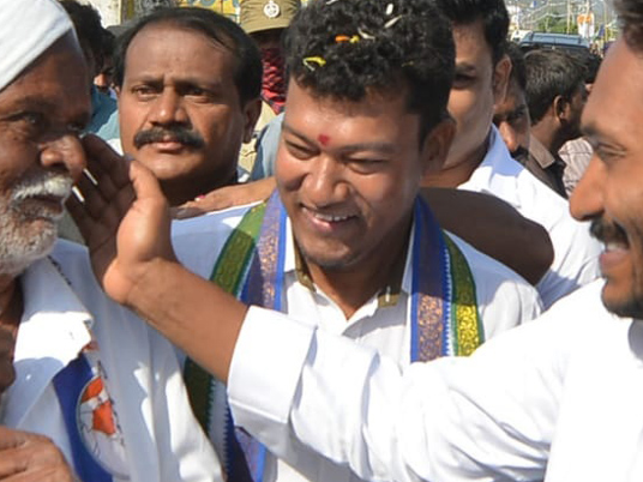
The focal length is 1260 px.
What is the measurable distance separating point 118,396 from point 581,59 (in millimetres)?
8367

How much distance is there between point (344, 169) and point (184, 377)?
54 centimetres

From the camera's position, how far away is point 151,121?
3623 mm

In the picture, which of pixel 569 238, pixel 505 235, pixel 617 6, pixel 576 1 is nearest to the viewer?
pixel 617 6

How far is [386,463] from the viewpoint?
2.35 meters

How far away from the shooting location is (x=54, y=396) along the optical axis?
213cm

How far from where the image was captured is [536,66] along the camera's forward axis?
332 inches

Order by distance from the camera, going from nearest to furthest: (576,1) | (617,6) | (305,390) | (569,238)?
(617,6) → (305,390) → (569,238) → (576,1)

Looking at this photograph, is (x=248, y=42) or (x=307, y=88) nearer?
(x=307, y=88)

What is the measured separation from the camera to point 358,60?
2557mm

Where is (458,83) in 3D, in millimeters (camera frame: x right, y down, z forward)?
(459, -528, 4191)

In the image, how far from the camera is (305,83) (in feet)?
8.52

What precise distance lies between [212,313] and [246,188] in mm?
994

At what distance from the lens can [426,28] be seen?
2668 millimetres

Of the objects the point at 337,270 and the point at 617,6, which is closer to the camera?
the point at 617,6

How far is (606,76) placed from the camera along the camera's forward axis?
199cm

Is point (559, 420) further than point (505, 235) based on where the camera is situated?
No

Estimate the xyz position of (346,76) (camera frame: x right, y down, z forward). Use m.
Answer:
(0.05, -0.34, 2.55)

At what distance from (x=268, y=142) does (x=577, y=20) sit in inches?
2837

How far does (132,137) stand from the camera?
144 inches

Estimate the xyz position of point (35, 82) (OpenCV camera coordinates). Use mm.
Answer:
(-500, -278, 2177)

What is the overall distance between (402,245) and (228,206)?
2.30 feet

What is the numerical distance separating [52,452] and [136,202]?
2.02 feet
